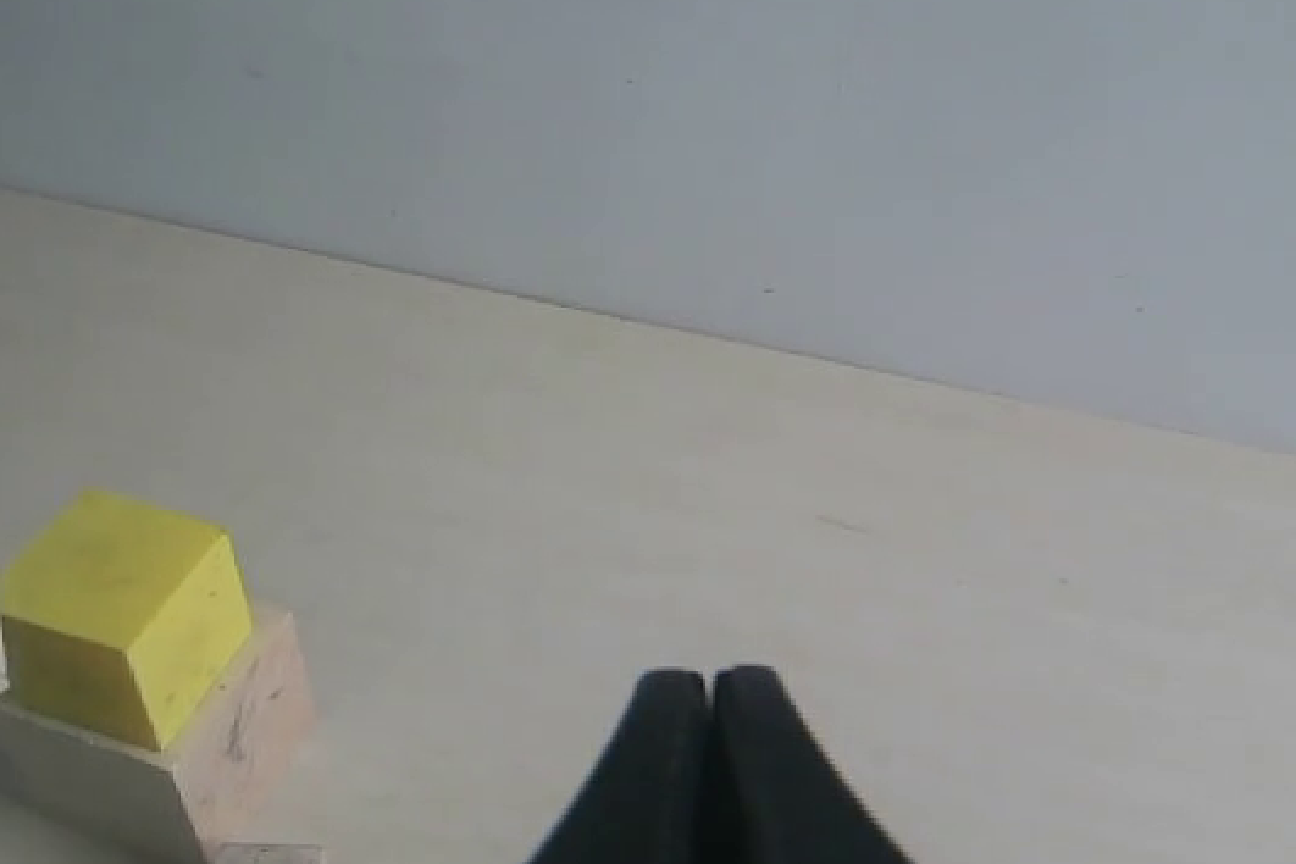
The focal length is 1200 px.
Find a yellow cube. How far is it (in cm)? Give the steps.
Location: (125, 616)
Endpoints: (85, 725), (158, 507)
Size in pixels = sqrt((158 - 85)**2 + (725 - 507)**2) = 230 px
Real size ~ 8.2 cm
Depth = focal length * real size / size in pixels = 1200 * 8.2 / 230 = 42.8 cm
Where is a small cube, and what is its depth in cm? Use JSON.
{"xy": [179, 801], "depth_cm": 45.1}
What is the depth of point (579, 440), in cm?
69.4
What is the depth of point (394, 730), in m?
0.54
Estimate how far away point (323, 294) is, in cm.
78.3
